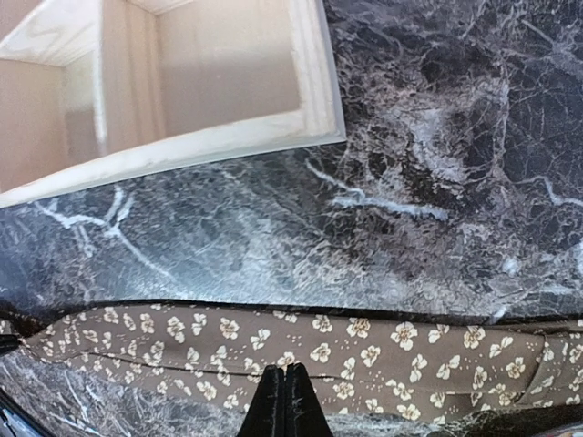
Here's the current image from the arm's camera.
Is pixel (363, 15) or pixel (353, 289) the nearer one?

Pixel (363, 15)

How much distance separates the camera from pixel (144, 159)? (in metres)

0.080 meters

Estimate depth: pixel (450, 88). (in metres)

0.102 meters

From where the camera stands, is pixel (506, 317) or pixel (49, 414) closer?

Pixel (506, 317)

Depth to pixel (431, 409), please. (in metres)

0.128 meters

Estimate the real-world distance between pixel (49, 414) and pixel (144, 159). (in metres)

0.406 meters

